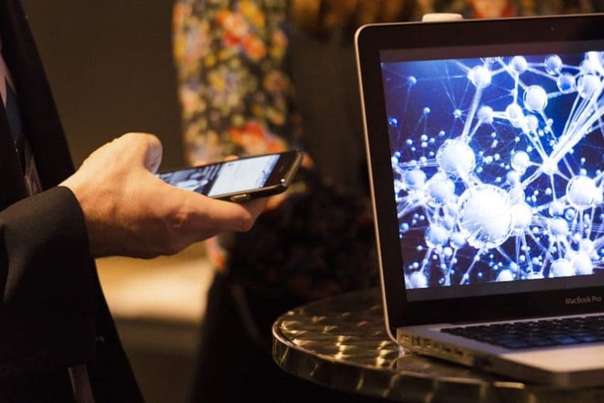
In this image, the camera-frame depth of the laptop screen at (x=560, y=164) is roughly 1.123 m.
